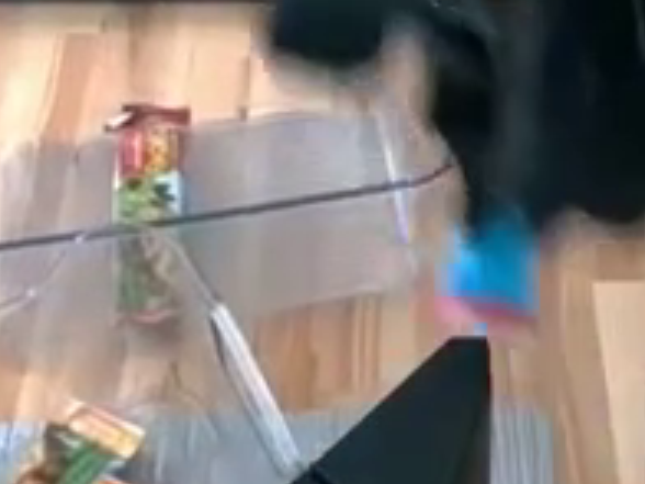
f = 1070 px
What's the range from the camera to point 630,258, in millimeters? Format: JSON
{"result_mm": 540}
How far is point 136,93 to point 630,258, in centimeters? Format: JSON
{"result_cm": 29.6}
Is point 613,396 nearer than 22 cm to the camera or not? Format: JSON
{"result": false}
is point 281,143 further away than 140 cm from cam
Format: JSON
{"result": false}
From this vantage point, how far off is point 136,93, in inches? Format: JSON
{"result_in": 24.9}
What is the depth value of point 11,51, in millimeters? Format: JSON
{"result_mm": 663}
